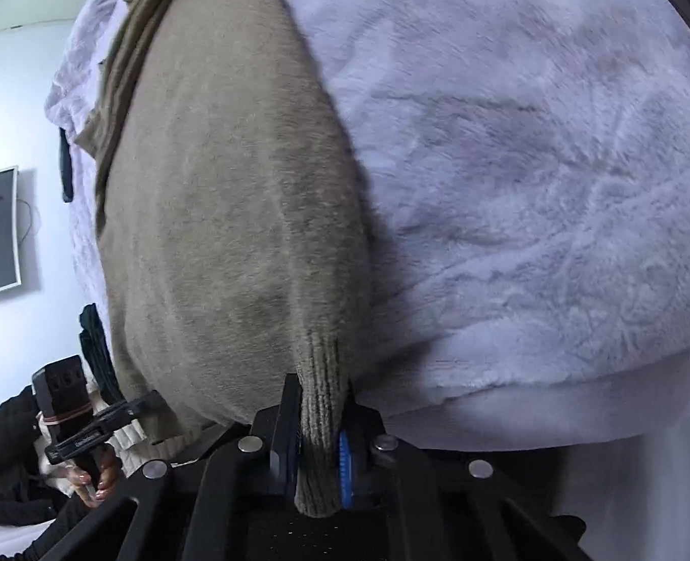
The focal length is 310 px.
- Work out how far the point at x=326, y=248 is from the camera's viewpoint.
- Approximately 81 millimeters
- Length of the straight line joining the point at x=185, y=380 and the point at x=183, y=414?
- Approximately 63 millimeters
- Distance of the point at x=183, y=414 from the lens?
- Approximately 194 millimeters
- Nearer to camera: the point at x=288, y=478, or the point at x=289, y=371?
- The point at x=288, y=478
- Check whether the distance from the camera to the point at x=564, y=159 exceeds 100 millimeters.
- No
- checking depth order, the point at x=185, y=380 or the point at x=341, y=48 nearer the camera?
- The point at x=341, y=48
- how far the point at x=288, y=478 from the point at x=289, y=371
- Approximately 43 millimeters
